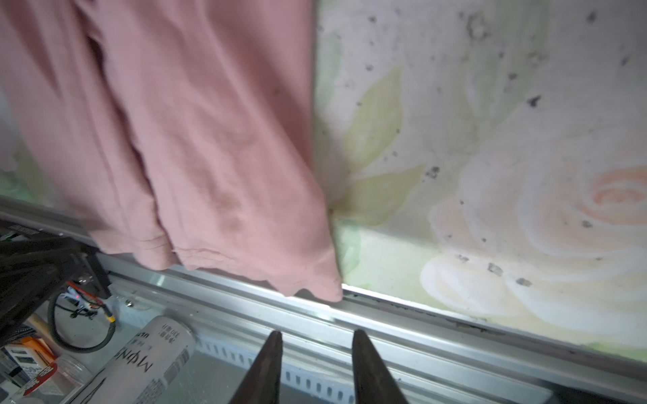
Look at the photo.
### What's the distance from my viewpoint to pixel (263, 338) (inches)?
8.4 in

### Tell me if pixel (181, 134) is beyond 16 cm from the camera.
no

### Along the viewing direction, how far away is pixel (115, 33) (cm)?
8.8 cm

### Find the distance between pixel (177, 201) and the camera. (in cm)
12.2 cm

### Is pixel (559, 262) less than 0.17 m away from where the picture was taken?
yes

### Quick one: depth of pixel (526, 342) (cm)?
13.8 cm

